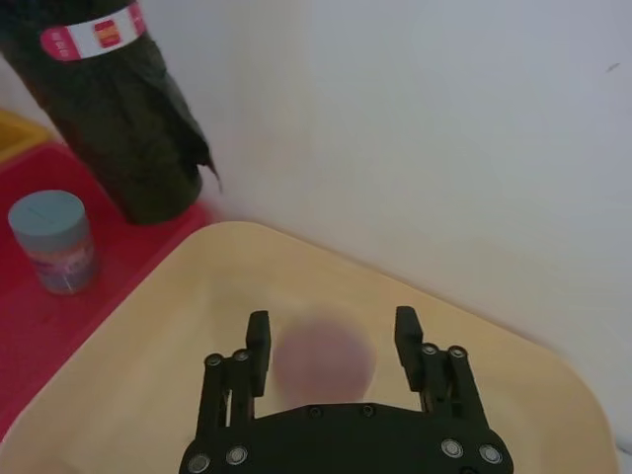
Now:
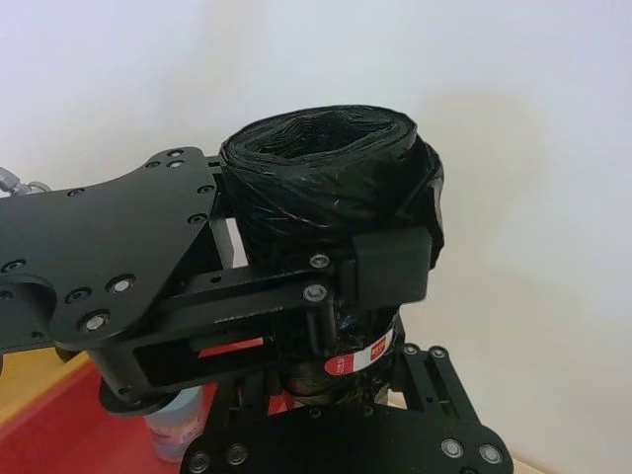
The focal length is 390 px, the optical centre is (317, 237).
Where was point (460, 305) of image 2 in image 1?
[355, 117]
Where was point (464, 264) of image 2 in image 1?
[359, 67]
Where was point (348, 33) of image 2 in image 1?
out of view
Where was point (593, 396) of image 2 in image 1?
[466, 206]
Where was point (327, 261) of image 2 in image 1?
out of view
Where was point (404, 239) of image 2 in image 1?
out of view
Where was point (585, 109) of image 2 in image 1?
out of view
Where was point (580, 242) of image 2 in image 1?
[469, 33]
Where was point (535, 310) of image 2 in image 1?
[424, 118]
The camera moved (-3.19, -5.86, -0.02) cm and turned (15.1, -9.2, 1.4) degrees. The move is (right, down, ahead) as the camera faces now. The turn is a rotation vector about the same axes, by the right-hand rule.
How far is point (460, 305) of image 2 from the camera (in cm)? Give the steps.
Match in image 1: (355, 117)
Lens distortion: small
Corrected for the turn = (355, 117) rotated by (-15.1, 9.2, -1.4) degrees = (415, 220)
Shift in y = 220 − 305 = -85 px
Pixels from centre = 220 − 237 = -17 px
Depth = (focal length × move down − pixels from centre × move ahead) / shift = (390 × (-5.86) − (-17) × (-0.02)) / (-85) = (-2285.4 − 0.34) / (-85) = -2285.74 / (-85) = 26.9 cm
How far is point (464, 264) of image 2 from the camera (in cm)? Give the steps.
Match in image 1: (359, 67)
Lens distortion: small
Corrected for the turn = (359, 67) rotated by (-15.1, 9.2, -1.4) degrees = (416, 175)
Shift in y = 175 − 264 = -89 px
Pixels from centre = 175 − 237 = -62 px
Depth = (focal length × move down − pixels from centre × move ahead) / shift = (390 × (-5.86) − (-62) × (-0.02)) / (-89) = (-2285.4 − 1.24) / (-89) = -2286.64 / (-89) = 25.7 cm
